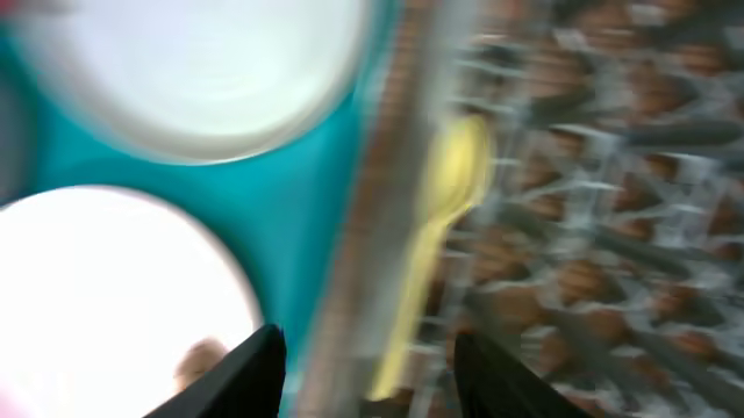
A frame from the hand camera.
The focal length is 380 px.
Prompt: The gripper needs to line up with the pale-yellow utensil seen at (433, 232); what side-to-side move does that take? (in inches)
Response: 1.2 in to the right.

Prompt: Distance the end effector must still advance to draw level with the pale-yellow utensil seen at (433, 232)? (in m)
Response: 0.093 m ahead.

